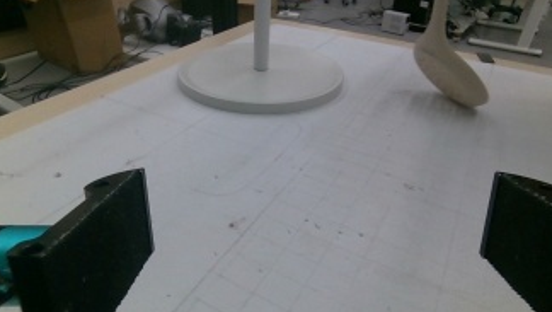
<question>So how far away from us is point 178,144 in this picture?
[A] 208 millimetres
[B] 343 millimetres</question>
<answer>[B] 343 millimetres</answer>
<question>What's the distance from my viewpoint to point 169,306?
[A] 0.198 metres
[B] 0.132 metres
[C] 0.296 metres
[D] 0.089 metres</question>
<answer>[A] 0.198 metres</answer>
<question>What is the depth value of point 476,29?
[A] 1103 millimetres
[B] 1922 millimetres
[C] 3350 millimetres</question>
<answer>[C] 3350 millimetres</answer>
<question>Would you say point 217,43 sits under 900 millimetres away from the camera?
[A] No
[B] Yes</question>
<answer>[B] Yes</answer>
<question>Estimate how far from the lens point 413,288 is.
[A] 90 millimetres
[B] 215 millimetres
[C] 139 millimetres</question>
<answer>[B] 215 millimetres</answer>
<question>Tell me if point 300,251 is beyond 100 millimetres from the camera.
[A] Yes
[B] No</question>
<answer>[A] Yes</answer>
